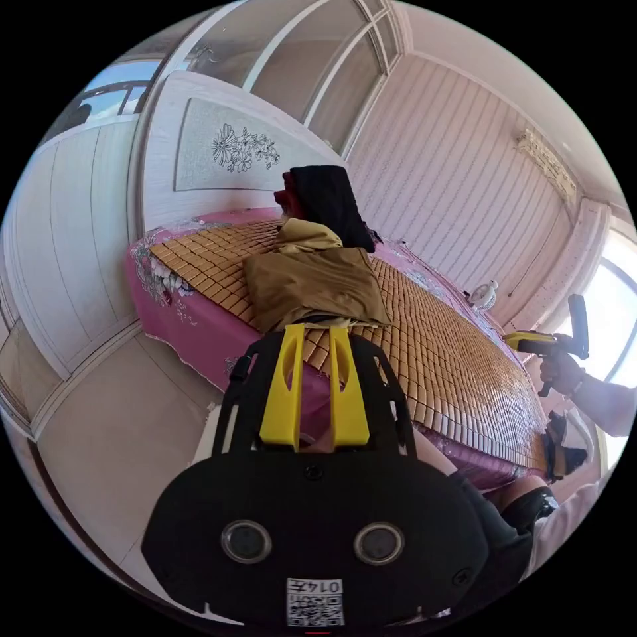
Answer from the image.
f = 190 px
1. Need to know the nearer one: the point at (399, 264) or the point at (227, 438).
the point at (227, 438)
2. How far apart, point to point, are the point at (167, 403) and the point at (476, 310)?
roughly 207.8 cm
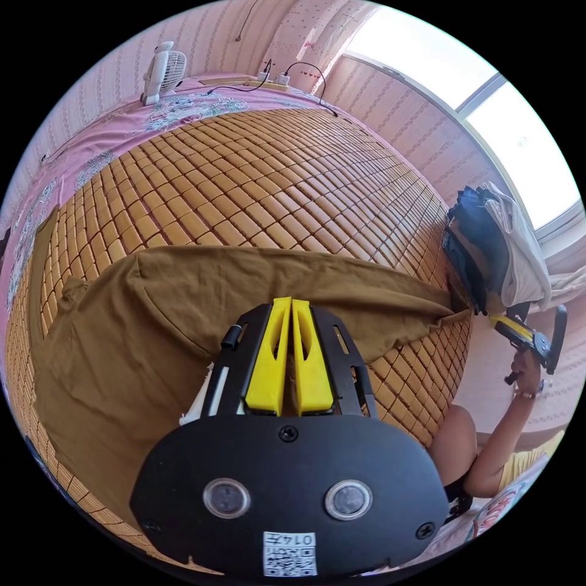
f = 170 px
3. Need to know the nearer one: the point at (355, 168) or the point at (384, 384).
the point at (384, 384)
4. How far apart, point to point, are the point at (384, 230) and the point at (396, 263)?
roughly 6.7 cm
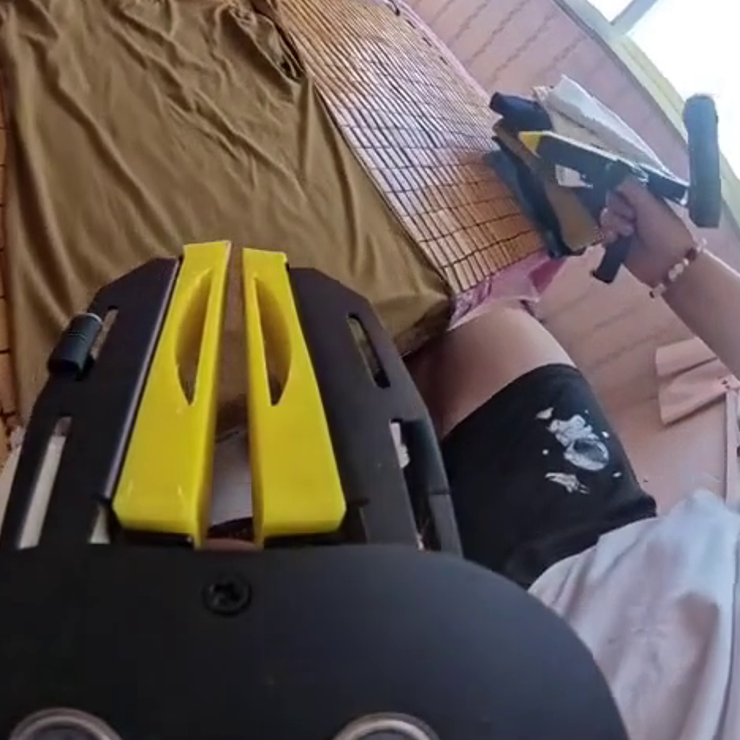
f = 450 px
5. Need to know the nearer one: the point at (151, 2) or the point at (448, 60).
the point at (151, 2)
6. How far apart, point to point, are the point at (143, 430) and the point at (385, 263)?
roughly 46.8 cm
